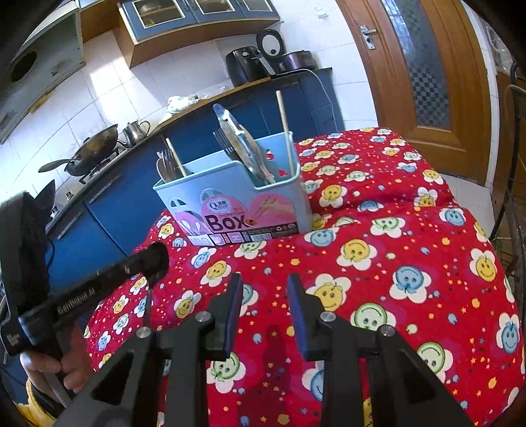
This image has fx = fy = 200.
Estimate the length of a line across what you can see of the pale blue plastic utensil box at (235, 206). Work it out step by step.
True size ≈ 12.8 cm
Opposite edges: (219, 151), (247, 242)
Apparent size = √((247 - 219)² + (242 - 151)²) = 95 px
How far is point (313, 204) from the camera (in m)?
0.274
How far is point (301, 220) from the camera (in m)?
0.232
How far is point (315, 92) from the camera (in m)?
1.043
